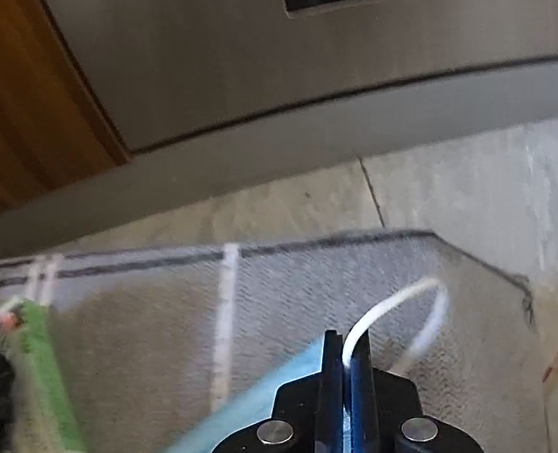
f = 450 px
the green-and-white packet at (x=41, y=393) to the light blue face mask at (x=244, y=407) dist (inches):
4.0
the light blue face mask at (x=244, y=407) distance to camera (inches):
6.0
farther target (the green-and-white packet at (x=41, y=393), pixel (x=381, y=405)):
green-and-white packet at (x=41, y=393)
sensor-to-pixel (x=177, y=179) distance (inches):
20.2
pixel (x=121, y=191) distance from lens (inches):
20.1
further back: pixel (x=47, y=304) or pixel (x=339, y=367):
pixel (x=47, y=304)
